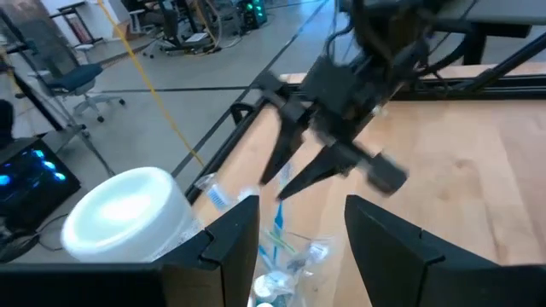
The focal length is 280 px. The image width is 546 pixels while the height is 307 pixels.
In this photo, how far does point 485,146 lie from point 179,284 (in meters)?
0.601

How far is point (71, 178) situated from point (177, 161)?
0.861 m

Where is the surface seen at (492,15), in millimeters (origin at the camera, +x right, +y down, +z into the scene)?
(607, -392, 764)

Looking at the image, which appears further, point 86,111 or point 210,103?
point 86,111

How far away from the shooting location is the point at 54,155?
2062 millimetres

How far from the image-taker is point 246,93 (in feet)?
9.426

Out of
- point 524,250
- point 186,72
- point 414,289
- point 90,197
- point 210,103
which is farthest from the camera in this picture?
point 186,72

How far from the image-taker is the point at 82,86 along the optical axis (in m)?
2.955

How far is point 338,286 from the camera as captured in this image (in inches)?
14.29

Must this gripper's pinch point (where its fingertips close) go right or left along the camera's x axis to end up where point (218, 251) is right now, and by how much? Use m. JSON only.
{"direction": "left", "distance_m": 0.023}

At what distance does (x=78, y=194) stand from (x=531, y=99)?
2.642 meters

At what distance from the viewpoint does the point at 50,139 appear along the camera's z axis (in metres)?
2.774

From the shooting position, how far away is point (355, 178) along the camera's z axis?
503 mm

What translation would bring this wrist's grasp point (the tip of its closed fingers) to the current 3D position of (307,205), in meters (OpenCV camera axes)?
(0.046, 0.067, 0.369)

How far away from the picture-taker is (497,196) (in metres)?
0.411

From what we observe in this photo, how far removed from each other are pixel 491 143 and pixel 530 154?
0.179 feet

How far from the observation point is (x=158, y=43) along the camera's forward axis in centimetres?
470.4

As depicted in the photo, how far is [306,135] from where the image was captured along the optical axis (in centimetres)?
63.5

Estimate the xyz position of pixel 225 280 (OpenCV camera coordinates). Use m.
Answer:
(-0.011, 0.028, 0.062)

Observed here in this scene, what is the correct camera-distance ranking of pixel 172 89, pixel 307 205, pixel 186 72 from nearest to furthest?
pixel 307 205 → pixel 172 89 → pixel 186 72

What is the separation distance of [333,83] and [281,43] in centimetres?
389.0

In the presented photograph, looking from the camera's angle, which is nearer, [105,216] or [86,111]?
[105,216]

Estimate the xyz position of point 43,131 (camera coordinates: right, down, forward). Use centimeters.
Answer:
(-248.7, -26.3, 293.0)

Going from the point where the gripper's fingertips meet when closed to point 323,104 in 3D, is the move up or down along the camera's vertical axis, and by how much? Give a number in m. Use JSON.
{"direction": "up", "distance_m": 0.067}

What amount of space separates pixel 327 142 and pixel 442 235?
251mm

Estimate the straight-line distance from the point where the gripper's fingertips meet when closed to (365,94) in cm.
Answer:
16.2

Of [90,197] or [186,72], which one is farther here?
[186,72]
